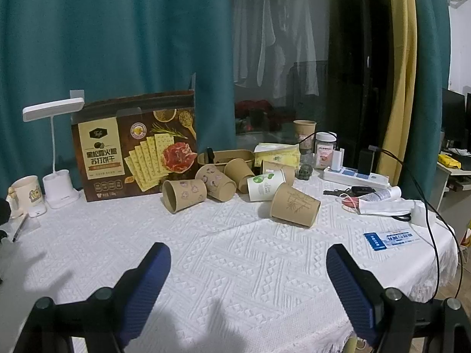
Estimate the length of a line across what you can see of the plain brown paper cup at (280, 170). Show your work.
Real size ≈ 9.3 cm
Opposite edges: (262, 162), (294, 177)
Size in the image = sqrt((294 - 262)^2 + (177 - 162)^2) = 35 px
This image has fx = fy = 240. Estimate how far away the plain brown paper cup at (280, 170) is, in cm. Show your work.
Depth = focal length * real size / size in the image = 240 * 9.3 / 35 = 63.8 cm
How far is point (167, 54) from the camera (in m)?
0.60
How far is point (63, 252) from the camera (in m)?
0.35
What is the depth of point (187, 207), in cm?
54.1
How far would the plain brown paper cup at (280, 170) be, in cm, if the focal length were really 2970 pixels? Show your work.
Depth = focal length * real size / size in the image = 2970 * 9.3 / 35 = 789.2 cm
